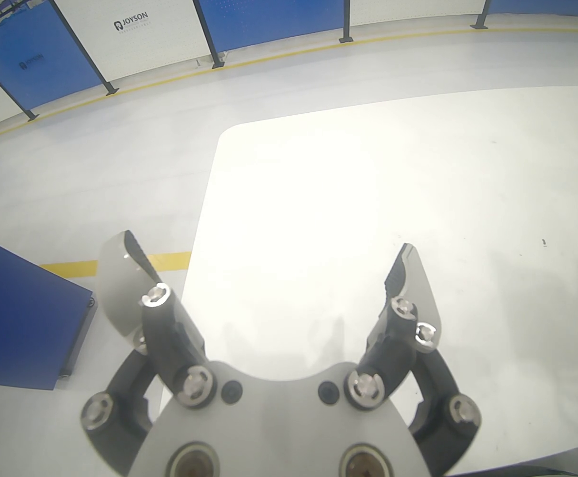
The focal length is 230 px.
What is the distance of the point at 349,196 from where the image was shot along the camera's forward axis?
1.205 ft

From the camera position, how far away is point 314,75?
6.762 ft

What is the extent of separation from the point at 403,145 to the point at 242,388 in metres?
0.468

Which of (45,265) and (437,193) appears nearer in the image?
(437,193)

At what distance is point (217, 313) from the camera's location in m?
0.289

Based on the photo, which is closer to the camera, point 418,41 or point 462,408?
point 462,408

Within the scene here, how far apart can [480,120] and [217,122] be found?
75.18 inches

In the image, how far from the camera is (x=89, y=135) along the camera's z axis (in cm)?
217.8

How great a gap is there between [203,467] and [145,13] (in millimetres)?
3423

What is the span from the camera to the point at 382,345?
2.89 inches

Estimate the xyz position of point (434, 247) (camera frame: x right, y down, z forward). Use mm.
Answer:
(190, 12, 297)

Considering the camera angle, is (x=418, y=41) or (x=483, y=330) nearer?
(x=483, y=330)

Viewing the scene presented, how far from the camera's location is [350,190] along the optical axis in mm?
374

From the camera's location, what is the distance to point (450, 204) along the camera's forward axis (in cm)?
33.1

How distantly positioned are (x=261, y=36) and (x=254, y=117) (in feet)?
4.514

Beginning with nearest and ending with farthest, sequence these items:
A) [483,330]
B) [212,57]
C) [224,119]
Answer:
[483,330] < [224,119] < [212,57]

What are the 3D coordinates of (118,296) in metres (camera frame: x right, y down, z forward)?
(-0.064, 0.022, 0.082)

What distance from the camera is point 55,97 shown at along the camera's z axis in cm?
274.6

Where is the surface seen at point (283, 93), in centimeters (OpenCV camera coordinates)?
(-5.2, -128.2, 196.5)

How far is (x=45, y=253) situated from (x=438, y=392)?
2.079m

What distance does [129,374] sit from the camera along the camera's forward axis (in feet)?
0.242

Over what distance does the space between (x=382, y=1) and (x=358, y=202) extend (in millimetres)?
3067

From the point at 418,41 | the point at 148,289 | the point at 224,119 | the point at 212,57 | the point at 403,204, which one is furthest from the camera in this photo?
the point at 212,57
